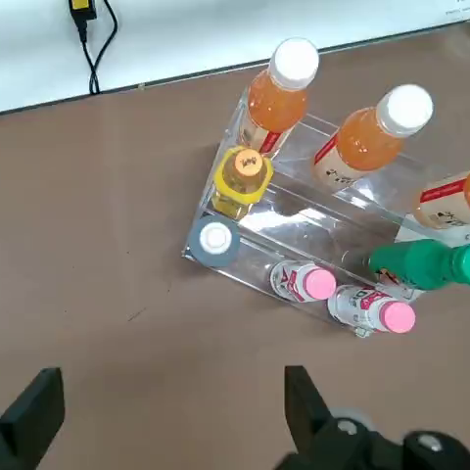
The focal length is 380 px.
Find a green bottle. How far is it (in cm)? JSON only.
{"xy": [424, 264], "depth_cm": 45.5}
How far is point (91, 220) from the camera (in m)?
0.696
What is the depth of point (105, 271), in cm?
68.8
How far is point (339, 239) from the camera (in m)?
0.659
